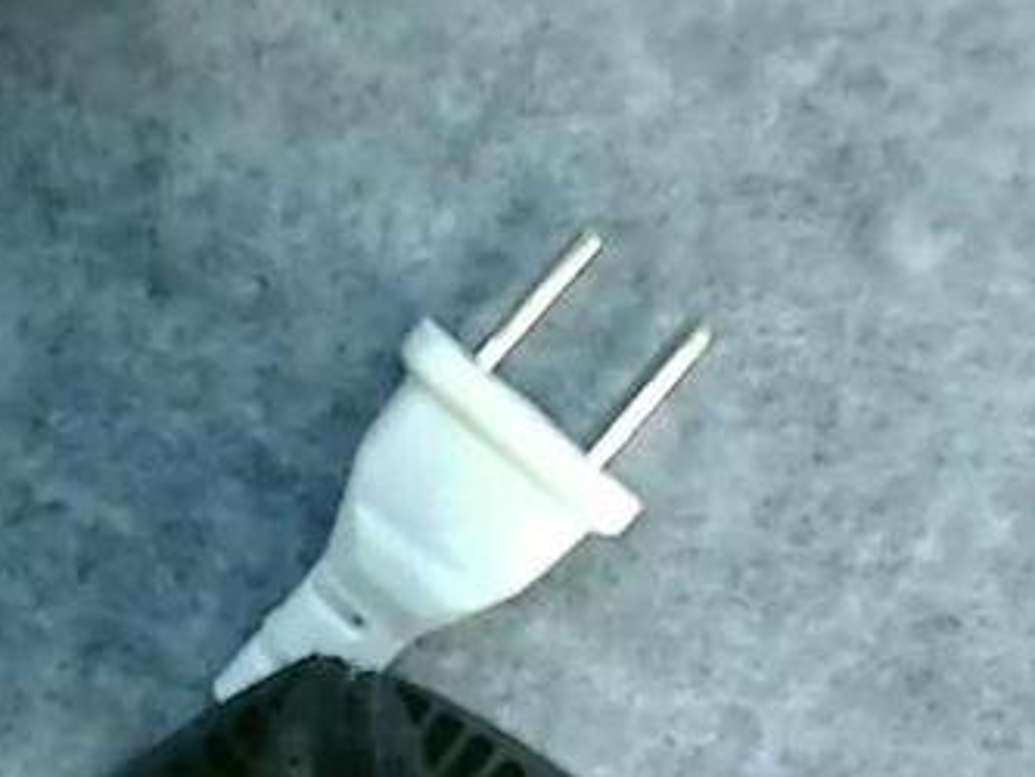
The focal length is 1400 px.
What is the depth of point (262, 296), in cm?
13.0
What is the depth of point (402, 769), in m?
0.114
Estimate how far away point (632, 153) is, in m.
0.130
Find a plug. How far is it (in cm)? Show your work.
Position in the image: (473, 489)
Endpoints: (361, 443), (562, 556)
Span in pixels = sqrt((562 - 361)^2 + (556 - 443)^2) = 231 px
Physical span: about 2.1 cm
Distance from the camera = focal length * physical span / span in pixels = 1400 * 2.1 / 231 = 12.7 cm
